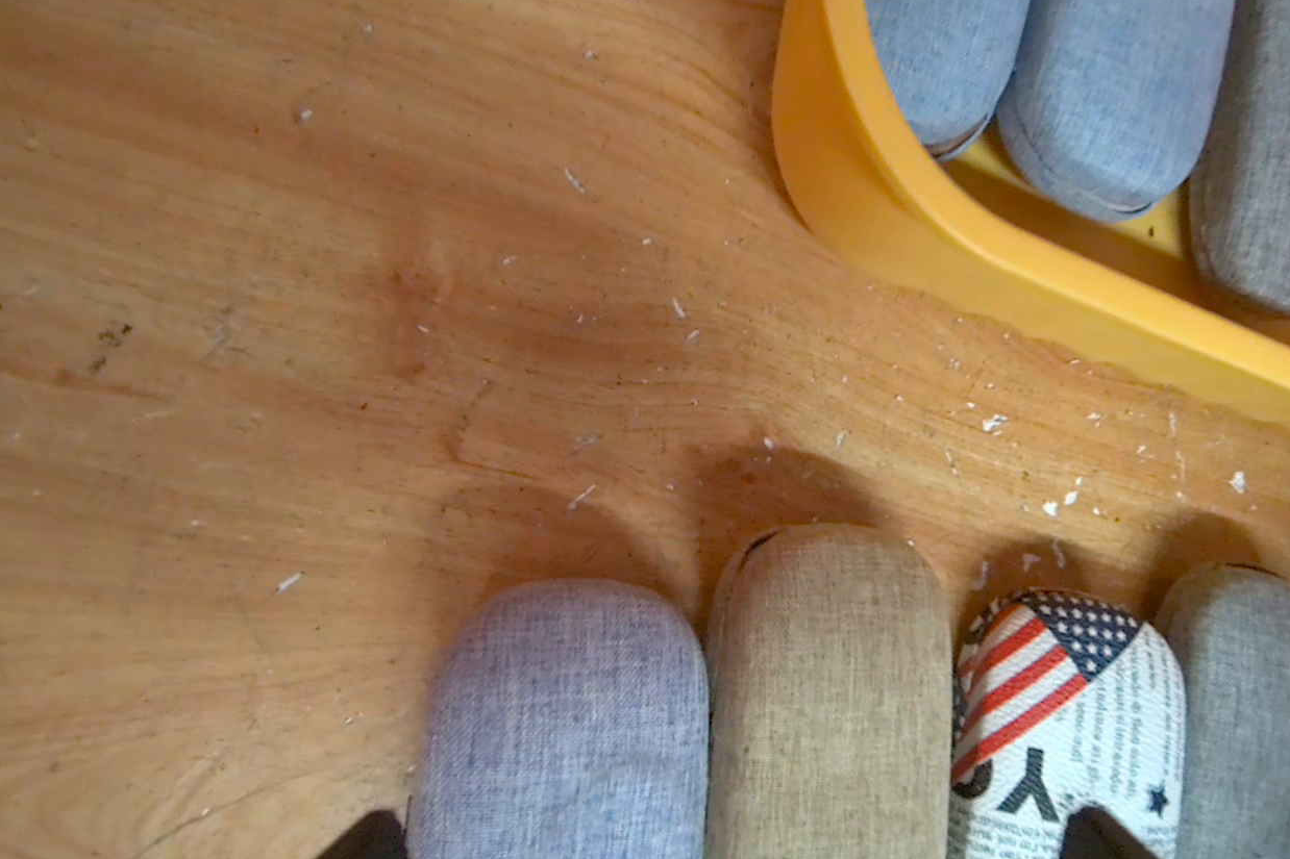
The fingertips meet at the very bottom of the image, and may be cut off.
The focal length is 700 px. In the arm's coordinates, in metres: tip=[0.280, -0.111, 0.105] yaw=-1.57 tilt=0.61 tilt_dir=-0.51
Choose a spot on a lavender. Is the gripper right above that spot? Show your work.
Lavender: at (559, 818)
Where the gripper would land: (638, 718)
Gap right in the picture ≈ -0.016 m
Gap up in the picture ≈ -0.017 m
Picture right, in the arm's axes = (cos(yaw), sin(yaw)) = (cos(-1.57), sin(-1.57)) = (0.001, -1.000)
Picture up, in the arm's axes = (-sin(yaw), cos(yaw)) = (1.000, 0.001)
Move = gap right × picture right + gap up × picture up = -0.016 × (0.001, -1.000) + (-0.017) × (1.000, 0.001) = (-0.017, 0.016) m
New position = tip + move = (0.280, -0.111) + (-0.017, 0.016) = (0.263, -0.095) m
Length of the move = √((-0.017)² + 0.016²) = 0.023 m
Lined up (within 0.02 m)? 0.023 ≥ 0.02, so no
